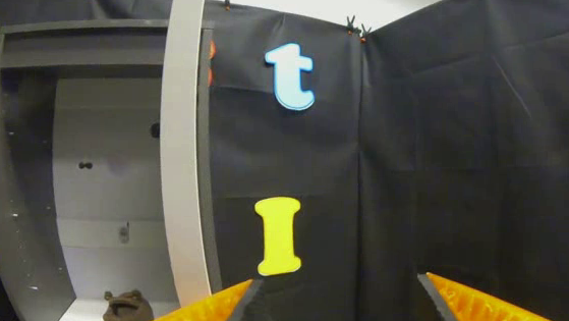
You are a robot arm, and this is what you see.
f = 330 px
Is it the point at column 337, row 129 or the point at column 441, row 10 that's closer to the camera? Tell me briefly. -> The point at column 441, row 10 is closer to the camera.
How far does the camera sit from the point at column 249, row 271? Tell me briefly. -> Depth: 115 cm.
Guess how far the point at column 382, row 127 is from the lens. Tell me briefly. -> Close to 129 cm.
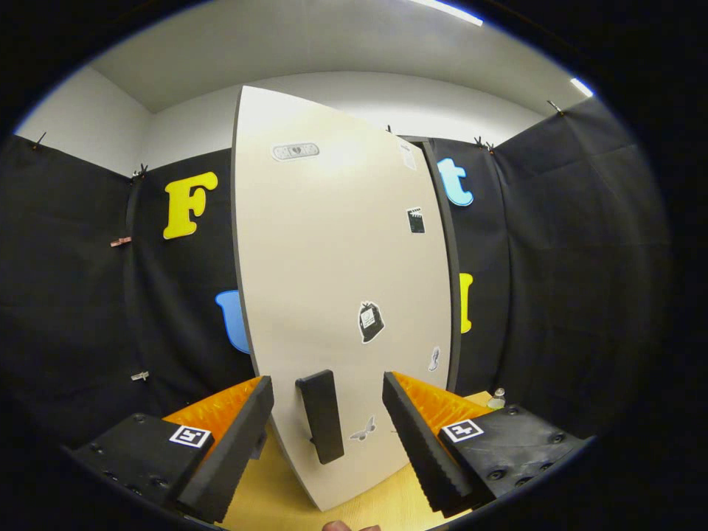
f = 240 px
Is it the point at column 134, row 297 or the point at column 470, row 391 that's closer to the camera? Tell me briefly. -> The point at column 134, row 297 is closer to the camera.
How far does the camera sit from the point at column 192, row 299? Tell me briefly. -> Depth: 86 cm.
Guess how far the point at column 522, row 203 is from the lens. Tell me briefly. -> Close to 100 cm.
